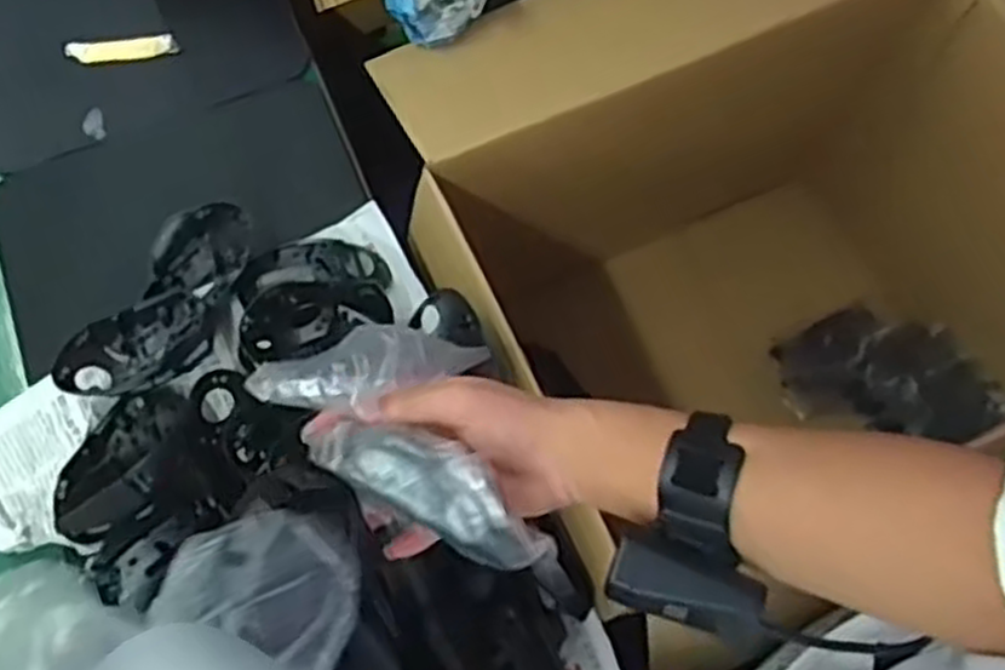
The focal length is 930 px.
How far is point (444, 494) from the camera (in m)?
0.439
